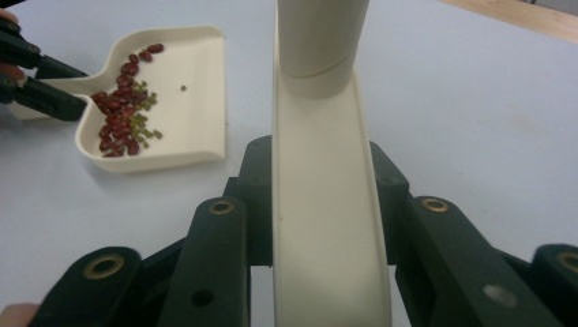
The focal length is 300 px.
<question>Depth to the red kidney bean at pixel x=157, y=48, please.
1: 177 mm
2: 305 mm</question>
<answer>2</answer>
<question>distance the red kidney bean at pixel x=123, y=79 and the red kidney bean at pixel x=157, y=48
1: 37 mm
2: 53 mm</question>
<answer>2</answer>
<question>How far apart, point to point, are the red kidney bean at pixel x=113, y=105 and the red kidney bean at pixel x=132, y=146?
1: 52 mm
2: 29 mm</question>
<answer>1</answer>
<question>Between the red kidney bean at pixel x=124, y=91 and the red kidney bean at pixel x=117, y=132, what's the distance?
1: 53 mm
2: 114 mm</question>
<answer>1</answer>
